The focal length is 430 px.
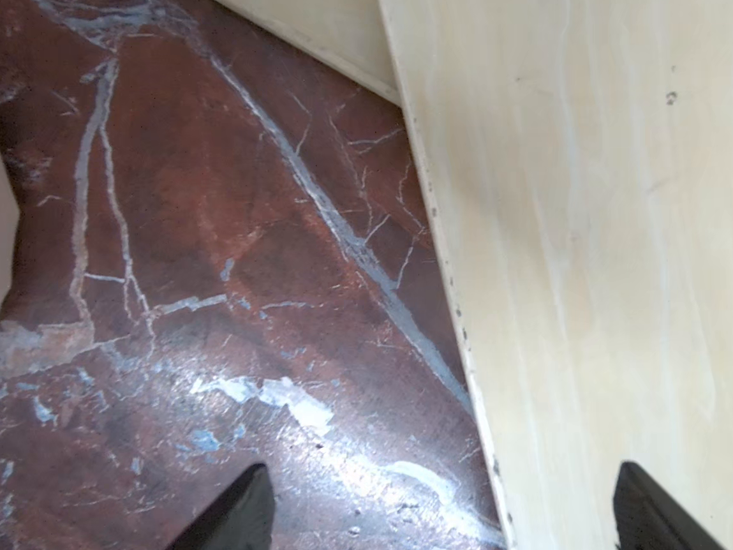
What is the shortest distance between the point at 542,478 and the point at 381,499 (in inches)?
3.00

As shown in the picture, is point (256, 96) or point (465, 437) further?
point (465, 437)

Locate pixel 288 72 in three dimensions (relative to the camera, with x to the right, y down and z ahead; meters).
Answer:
(-0.027, -0.070, 0.160)

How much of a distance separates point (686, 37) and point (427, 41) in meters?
0.09

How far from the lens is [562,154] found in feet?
0.43

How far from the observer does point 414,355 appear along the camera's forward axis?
18.2 cm

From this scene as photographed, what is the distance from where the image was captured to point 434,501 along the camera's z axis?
0.20 meters

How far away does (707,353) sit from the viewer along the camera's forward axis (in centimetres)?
13.2

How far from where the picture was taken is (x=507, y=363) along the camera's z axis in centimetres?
14.2

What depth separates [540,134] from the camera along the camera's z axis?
0.13 metres

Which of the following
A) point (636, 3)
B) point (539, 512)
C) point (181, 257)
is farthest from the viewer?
point (181, 257)

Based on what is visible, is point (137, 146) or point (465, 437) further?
point (465, 437)

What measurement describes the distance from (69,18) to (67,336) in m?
0.10

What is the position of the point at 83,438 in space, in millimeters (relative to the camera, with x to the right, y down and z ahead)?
(-102, 56, 186)

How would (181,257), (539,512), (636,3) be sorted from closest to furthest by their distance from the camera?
1. (636,3)
2. (539,512)
3. (181,257)

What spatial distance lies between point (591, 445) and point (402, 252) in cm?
9.5

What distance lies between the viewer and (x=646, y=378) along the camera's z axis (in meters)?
0.14

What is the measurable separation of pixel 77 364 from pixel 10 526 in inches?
2.49

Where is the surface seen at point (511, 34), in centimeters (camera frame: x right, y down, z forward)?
(4.8, -7.4, 13.1)

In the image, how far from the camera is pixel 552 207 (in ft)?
0.44

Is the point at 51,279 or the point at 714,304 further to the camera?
the point at 51,279

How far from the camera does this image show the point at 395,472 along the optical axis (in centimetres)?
19.2
